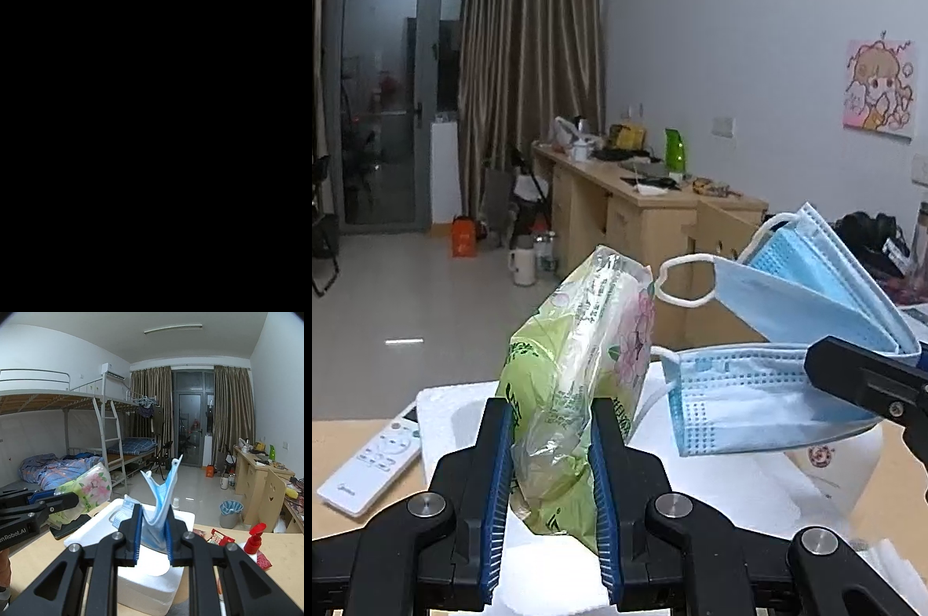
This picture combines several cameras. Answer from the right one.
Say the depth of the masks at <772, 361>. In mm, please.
Somewhere near 151 millimetres.

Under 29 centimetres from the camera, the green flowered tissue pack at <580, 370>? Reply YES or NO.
YES

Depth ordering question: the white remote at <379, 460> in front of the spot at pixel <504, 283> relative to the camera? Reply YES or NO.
YES

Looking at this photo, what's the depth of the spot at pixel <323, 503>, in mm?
Close to 318 millimetres.

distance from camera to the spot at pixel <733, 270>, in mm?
Roughly 170 millimetres from the viewpoint.

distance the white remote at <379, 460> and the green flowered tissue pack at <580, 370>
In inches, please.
Estimated: 12.8 inches.

